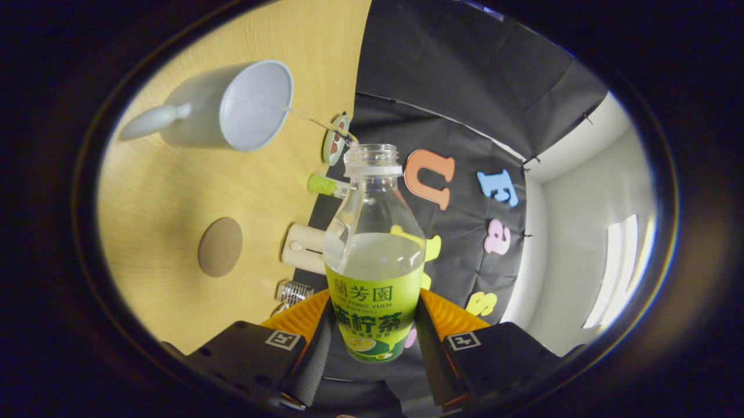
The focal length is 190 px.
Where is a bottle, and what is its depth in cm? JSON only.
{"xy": [373, 257], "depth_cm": 8.9}
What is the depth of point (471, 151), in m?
0.993
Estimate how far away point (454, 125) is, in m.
0.972
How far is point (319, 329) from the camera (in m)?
0.079
